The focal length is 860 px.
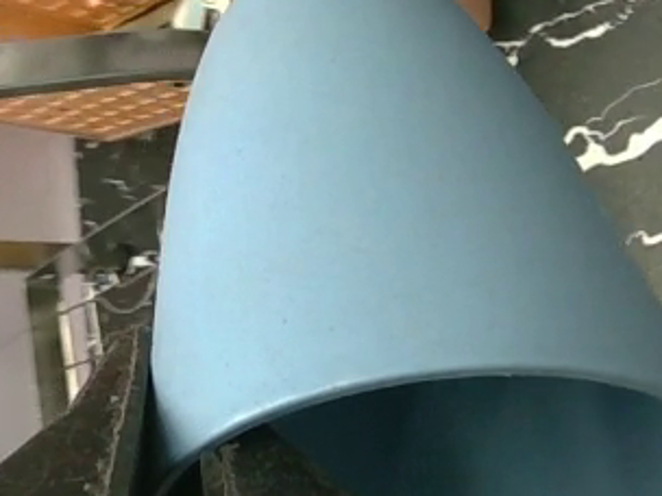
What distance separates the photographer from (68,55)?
32.1 centimetres

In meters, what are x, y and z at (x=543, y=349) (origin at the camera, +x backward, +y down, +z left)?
(-0.097, 0.011, -0.022)

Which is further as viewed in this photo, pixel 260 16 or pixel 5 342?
pixel 5 342

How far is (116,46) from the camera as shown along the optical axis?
32.7 cm

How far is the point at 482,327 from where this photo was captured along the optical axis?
0.098 meters

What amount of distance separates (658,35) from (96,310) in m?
0.416

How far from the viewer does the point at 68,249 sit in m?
0.562

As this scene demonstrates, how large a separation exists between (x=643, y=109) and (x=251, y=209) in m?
0.283

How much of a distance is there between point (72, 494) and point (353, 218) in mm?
50

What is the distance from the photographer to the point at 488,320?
3.88 inches

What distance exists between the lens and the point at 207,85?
15.2 centimetres

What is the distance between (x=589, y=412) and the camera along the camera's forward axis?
0.143 metres

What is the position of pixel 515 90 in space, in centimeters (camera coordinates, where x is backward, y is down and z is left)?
(-14.1, -2.5, -2.8)

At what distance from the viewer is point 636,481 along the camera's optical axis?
0.132m

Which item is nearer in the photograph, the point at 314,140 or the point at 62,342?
the point at 314,140

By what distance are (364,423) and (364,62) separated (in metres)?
0.065

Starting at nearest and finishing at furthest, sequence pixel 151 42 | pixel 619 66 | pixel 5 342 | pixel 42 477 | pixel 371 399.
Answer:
pixel 42 477
pixel 371 399
pixel 151 42
pixel 619 66
pixel 5 342

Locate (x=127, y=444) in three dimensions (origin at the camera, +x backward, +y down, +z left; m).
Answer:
(-0.095, 0.022, 0.023)

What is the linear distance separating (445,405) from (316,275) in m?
0.065

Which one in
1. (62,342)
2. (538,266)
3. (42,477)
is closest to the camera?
(42,477)

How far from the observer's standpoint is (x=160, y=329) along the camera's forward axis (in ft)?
0.403
